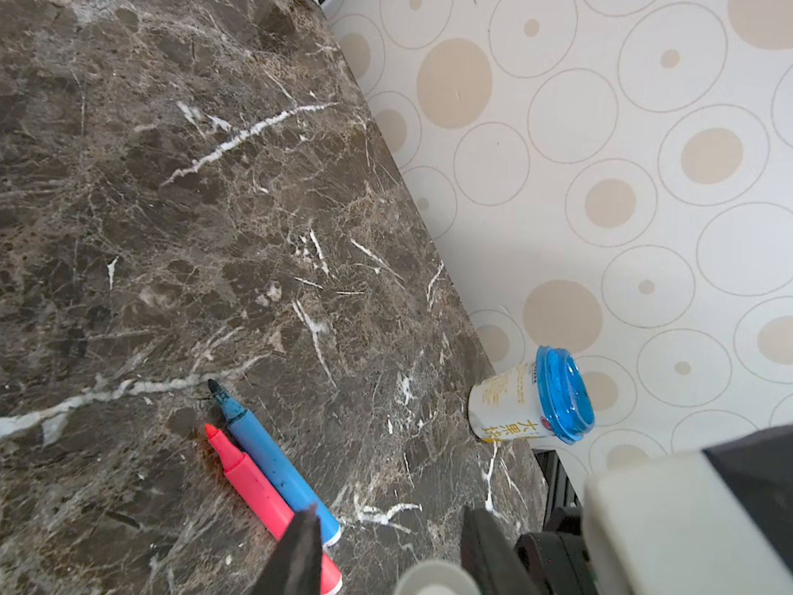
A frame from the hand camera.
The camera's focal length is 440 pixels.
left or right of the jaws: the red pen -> left
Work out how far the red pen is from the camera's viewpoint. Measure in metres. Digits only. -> 0.240
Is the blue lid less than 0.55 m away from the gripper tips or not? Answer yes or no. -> Yes
